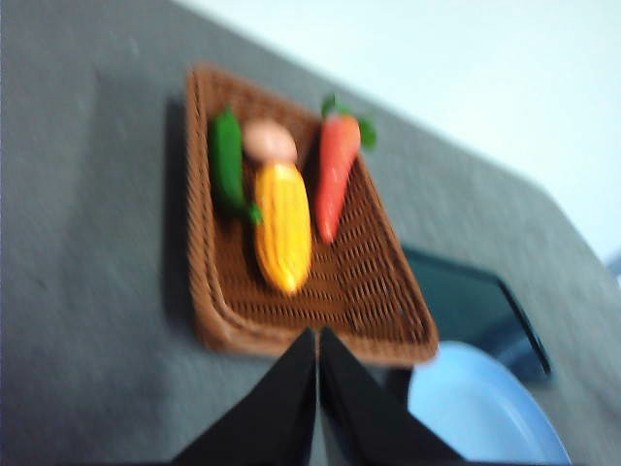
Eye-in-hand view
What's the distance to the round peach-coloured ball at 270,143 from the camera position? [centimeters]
42.1 cm.
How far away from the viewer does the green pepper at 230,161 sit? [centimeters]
37.5 cm from the camera.
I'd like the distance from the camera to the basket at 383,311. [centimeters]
That's 36.8 cm.
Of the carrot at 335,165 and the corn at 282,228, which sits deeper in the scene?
The carrot is deeper.
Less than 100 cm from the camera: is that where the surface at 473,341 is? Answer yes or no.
yes
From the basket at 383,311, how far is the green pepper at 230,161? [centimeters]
Just about 18.1 cm.
